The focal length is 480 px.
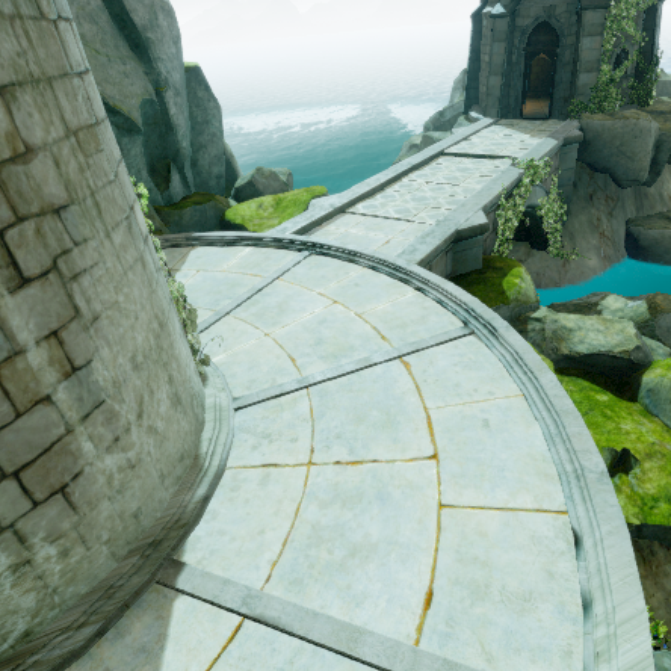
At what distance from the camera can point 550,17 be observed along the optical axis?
17.9 metres

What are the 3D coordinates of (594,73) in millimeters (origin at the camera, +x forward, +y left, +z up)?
(17925, -10103, 10188)

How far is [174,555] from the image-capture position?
4821mm

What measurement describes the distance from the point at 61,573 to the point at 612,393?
964 centimetres

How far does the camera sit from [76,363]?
397 cm

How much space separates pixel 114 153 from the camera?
4.74 m

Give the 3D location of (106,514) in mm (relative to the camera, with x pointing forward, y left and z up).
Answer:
(4440, 1983, -1569)

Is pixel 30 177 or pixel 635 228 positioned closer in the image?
pixel 30 177

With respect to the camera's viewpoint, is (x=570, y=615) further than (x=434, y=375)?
No

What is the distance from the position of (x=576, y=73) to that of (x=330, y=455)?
63.7 ft

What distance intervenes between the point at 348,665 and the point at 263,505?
5.95 feet

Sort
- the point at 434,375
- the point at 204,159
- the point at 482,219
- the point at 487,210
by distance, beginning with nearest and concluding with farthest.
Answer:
the point at 434,375 < the point at 482,219 < the point at 487,210 < the point at 204,159

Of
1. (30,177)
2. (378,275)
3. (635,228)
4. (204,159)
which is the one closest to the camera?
(30,177)

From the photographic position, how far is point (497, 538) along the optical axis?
14.6ft

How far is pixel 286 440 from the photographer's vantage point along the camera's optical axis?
19.5 ft

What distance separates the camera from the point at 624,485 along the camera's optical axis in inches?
307

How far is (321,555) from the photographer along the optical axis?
4.59 meters

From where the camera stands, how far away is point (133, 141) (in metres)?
12.3

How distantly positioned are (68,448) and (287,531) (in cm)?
212

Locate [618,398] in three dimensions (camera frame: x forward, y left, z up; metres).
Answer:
(9.45, -5.83, -1.28)

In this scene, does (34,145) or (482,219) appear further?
(482,219)

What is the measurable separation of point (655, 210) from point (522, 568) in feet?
68.0

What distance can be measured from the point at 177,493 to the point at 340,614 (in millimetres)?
2157
